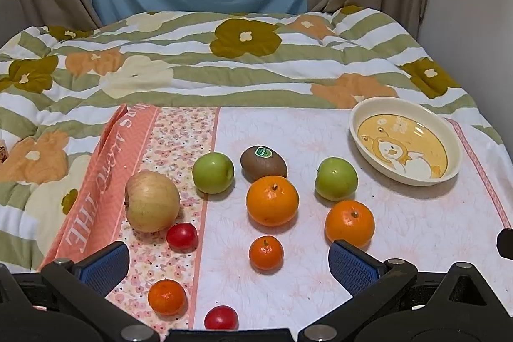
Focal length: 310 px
Distance from camera: which is greater, the red cherry tomato near [183, 237] or the brown kiwi near [263, 162]?
Answer:
the brown kiwi
the red cherry tomato near [183, 237], width
Answer:
0.038 m
Width across the small mandarin near [266, 254], please.
Answer:
0.038 m
Checking: how far is the pale yellow apple near [152, 201] from my camera right now?
Answer:
0.330 m
Depth reading at the striped flowered quilt near [192, 67]?
Answer:
0.947 m
